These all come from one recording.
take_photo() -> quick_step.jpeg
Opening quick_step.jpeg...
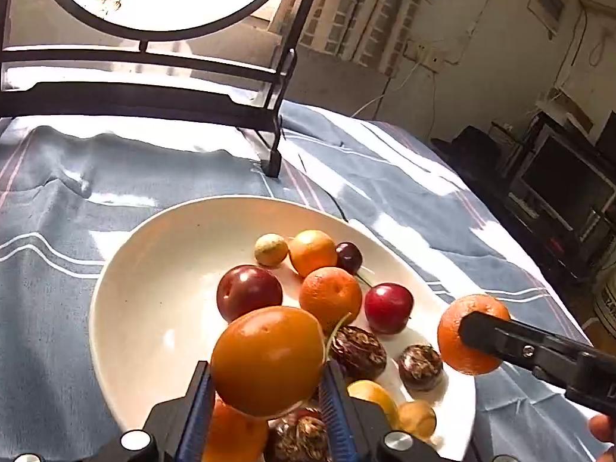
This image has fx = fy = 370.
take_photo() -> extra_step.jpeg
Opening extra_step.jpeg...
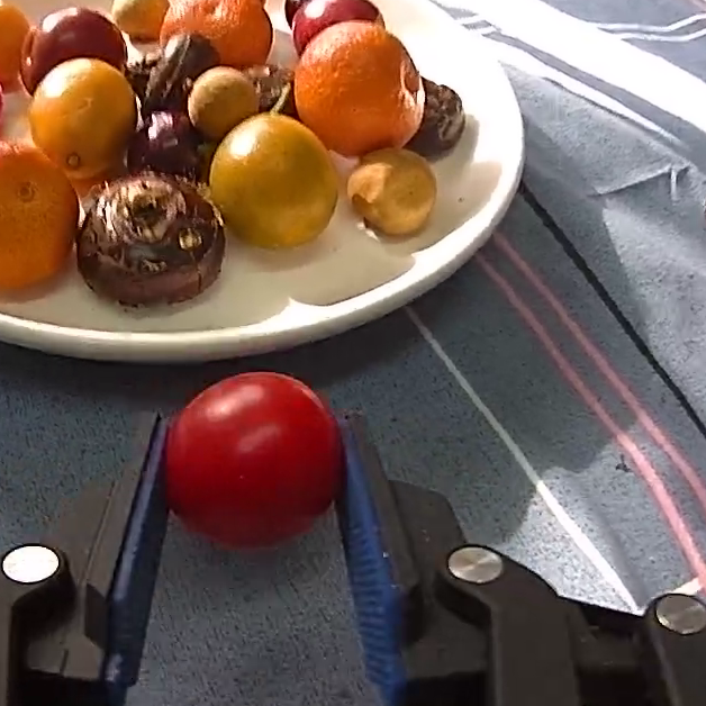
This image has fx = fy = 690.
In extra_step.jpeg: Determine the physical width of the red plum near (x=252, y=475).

2.8 centimeters

